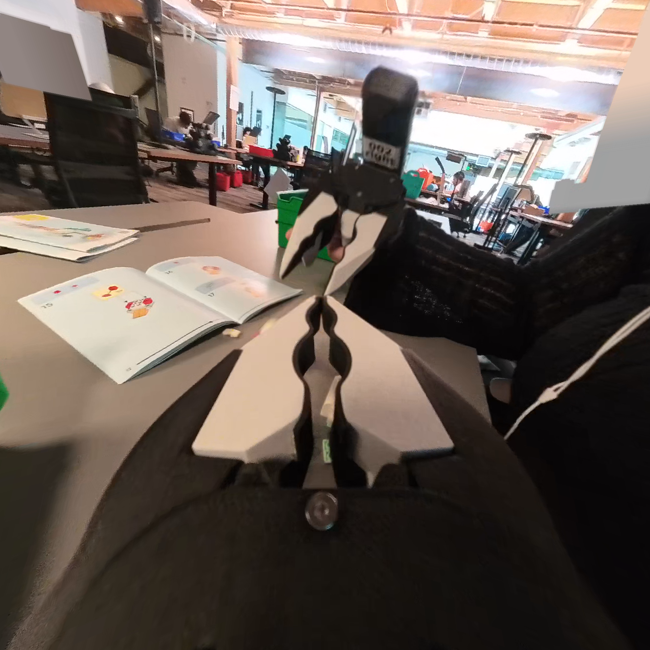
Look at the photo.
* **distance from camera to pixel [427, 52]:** 446.7 centimeters
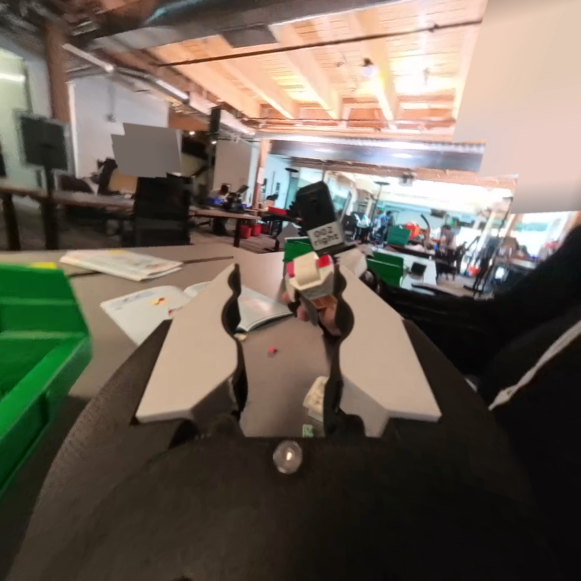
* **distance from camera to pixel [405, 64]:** 394.8 centimeters
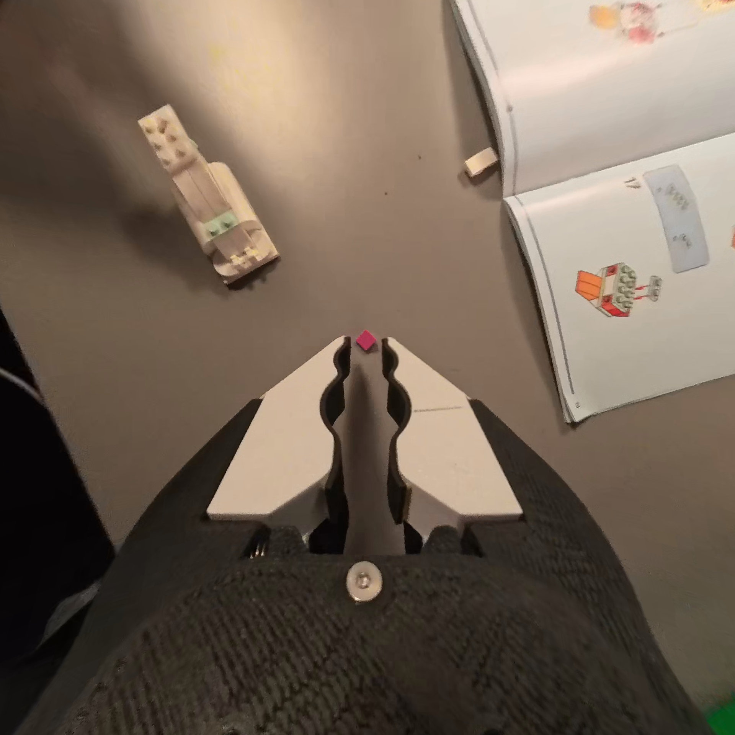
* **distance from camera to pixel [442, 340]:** 16.8 centimeters
